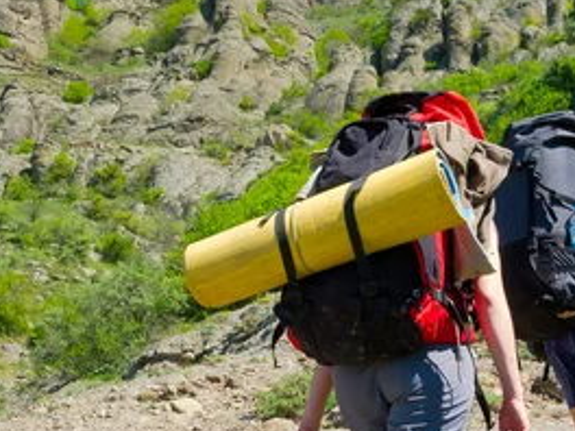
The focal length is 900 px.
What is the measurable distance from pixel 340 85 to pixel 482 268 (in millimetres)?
53790

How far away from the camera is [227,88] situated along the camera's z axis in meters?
56.9

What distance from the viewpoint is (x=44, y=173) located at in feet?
129

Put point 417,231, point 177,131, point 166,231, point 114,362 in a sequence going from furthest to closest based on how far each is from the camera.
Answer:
1. point 177,131
2. point 166,231
3. point 114,362
4. point 417,231

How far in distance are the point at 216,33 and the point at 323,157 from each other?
63.9m

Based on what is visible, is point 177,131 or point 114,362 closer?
point 114,362

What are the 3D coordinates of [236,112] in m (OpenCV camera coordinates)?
(-3.05, -6.03, 52.87)

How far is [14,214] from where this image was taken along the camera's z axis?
1279 inches

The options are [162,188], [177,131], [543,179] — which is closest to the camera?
[543,179]

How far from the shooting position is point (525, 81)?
4150cm

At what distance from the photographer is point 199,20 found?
223 ft

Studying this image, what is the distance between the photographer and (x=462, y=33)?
6031cm

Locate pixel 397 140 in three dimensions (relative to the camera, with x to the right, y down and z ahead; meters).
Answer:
(0.34, -0.23, 2.88)

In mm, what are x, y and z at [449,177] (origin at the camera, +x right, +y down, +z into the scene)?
(446, -103, 2564)

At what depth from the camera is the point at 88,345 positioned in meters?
16.8

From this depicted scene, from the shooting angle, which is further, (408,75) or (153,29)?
(153,29)

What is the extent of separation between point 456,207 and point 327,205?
0.36 m

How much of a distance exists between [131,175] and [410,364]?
38.8 meters

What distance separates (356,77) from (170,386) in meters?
49.0

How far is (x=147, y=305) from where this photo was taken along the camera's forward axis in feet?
56.9

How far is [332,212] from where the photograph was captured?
2.63 m

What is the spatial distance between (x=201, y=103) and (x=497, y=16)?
2346 centimetres

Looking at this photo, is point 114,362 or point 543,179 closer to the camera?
point 543,179
